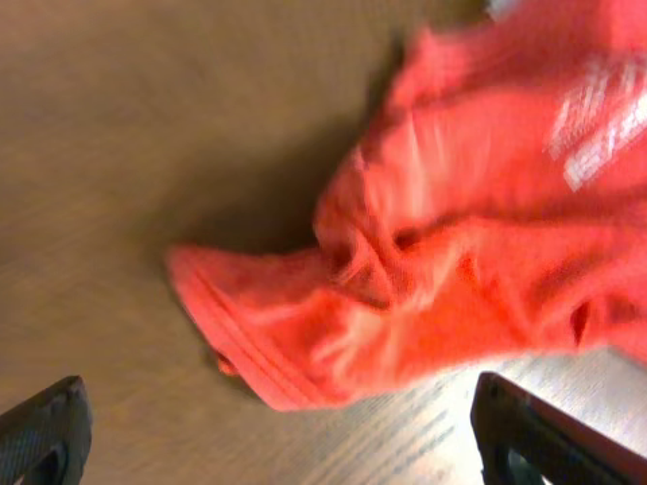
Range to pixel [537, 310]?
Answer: Roughly 24.8 centimetres from the viewpoint.
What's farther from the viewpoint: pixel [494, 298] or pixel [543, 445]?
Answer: Pixel [494, 298] lies farther out.
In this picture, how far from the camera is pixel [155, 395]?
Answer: It's about 18.8 centimetres away.
